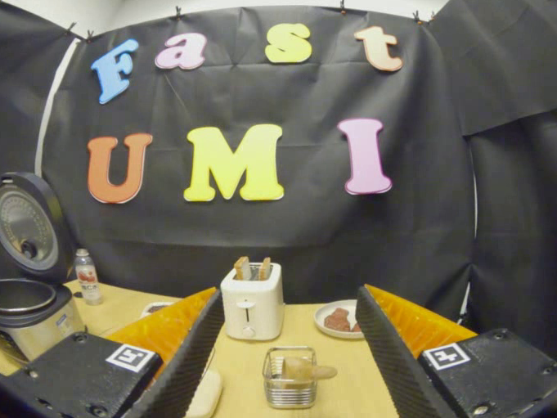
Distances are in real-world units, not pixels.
Q: Next, the distance between the spot at (177,108) and the spot at (102,54).
A: 59cm
Q: Estimate how far the spot at (195,24) lies from the spot at (455,132) in the physical scene.
A: 129cm
Q: How far back from the lens is the spot at (177,108)?
A: 91cm
Q: So how far away from us is the spot at (246,24) in this picture?
A: 91cm
